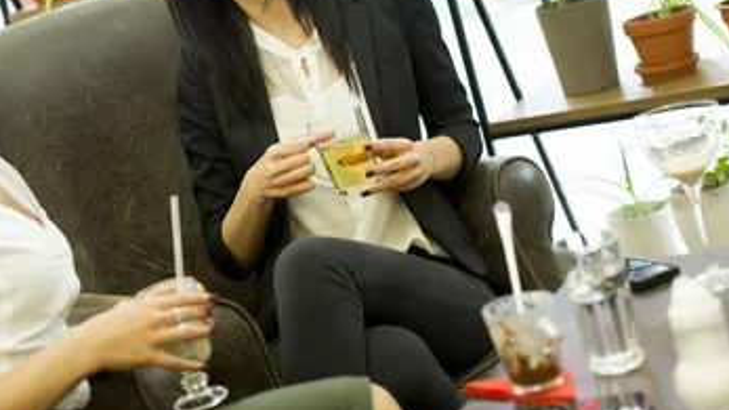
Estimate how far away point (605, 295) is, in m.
1.63
